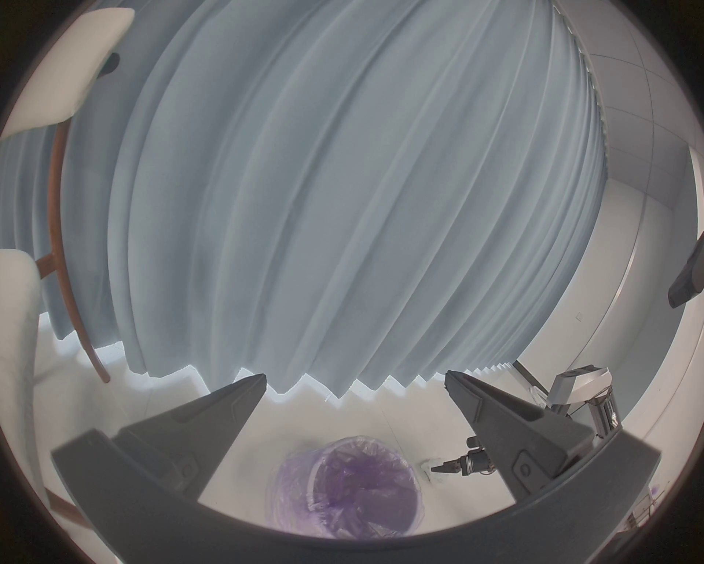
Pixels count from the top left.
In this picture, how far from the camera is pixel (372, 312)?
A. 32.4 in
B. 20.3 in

B. 20.3 in

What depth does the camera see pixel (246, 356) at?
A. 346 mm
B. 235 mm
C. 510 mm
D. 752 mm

C. 510 mm

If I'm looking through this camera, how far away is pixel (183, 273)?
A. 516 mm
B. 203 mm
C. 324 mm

C. 324 mm

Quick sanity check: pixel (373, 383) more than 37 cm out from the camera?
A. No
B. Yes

B. Yes

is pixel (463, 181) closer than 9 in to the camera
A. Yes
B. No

B. No

